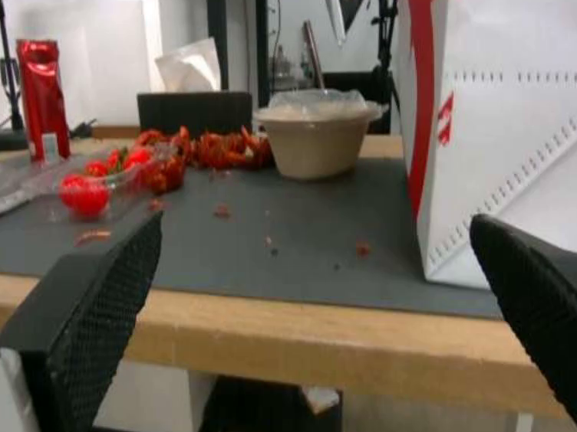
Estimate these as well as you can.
Q1. Guess how far the surface at <324, 44> is from the lens. [inches] No need to be exact.
A1. ~110 in

Q2. Is the separation between the surface at <99, 270> and the camera under 1.7 in? (Y/N)
A2. N

Q3. Which one's further back, the surface at <143, 261> or the surface at <453, 21>?
A3. the surface at <453, 21>

